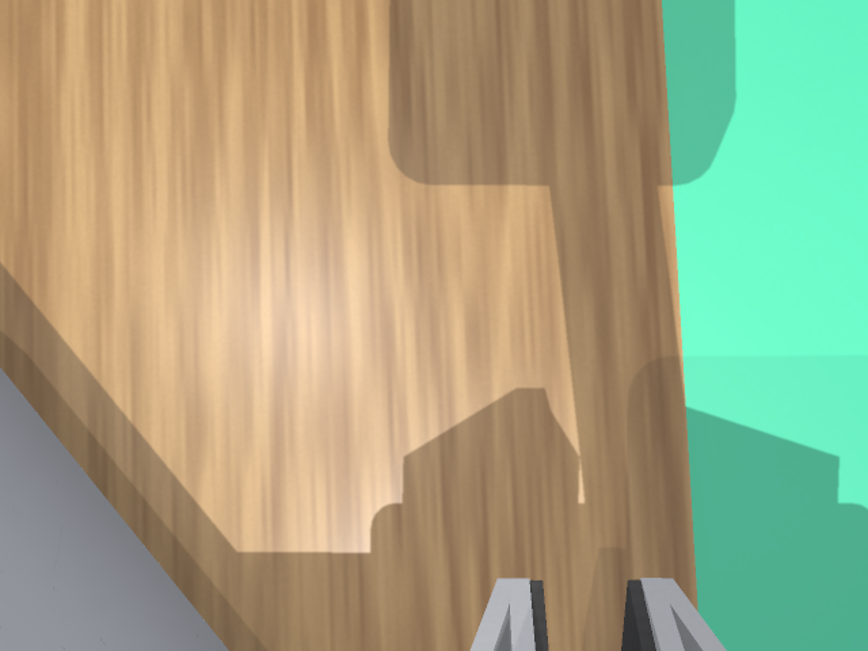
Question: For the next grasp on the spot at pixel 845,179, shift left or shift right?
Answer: right

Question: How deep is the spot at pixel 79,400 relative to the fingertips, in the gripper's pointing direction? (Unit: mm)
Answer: 62 millimetres

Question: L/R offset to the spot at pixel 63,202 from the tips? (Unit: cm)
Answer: left 8.5 centimetres

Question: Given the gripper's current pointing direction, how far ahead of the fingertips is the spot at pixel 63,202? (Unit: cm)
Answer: 8.0 centimetres

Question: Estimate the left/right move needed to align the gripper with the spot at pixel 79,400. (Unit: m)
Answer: left 0.081 metres

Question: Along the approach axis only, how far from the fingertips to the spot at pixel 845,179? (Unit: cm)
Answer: 8.0 centimetres

